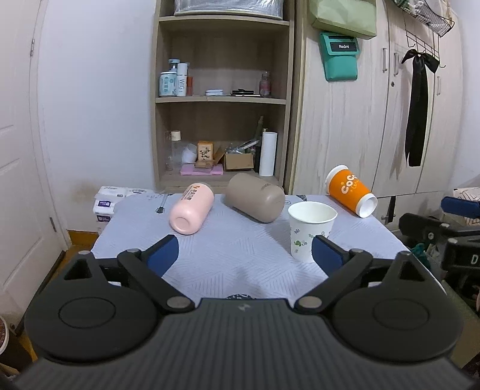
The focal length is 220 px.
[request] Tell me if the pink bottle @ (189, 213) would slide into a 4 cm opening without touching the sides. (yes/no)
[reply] No
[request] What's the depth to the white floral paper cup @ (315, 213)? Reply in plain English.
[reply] The camera is separated from the white floral paper cup @ (315, 213) by 34.4 cm.
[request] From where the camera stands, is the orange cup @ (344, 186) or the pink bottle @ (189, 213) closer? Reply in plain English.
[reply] When the orange cup @ (344, 186) and the pink bottle @ (189, 213) are compared by distance to the camera, the closer is the pink bottle.
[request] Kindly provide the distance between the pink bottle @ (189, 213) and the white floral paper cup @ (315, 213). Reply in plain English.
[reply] The pink bottle @ (189, 213) and the white floral paper cup @ (315, 213) are 20.6 cm apart.
